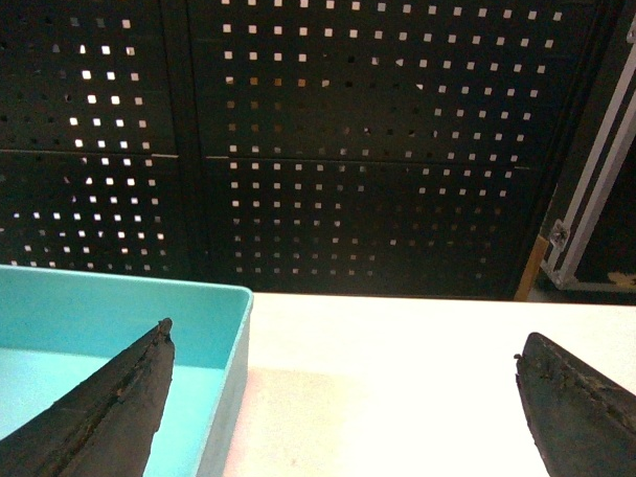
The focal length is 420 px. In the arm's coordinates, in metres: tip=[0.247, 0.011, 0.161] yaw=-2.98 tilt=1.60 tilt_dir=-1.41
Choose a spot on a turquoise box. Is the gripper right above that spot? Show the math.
Turquoise box: pixel (23, 365)
Spot straight below the gripper: below the picture
Error right in the picture ~ -0.291 m
Error up in the picture ~ 0.223 m
Picture right, in the arm's axes = (cos(yaw), sin(yaw)) = (cos(-2.98), sin(-2.98)) = (-0.987, -0.161)
Picture up, in the arm's axes = (-sin(yaw), cos(yaw)) = (0.161, -0.987)
Move = error right * picture right + error up * picture up = -0.291 * (-0.987, -0.161) + 0.223 * (0.161, -0.987) = (0.323, -0.173) m
New position = tip + move = (0.247, 0.011) + (0.323, -0.173) = (0.570, -0.162) m
Length of the move = sqrt(0.323**2 + (-0.173)**2) = 0.366 m
Lined up (within 0.02 m)? 0.366 >= 0.02, so no
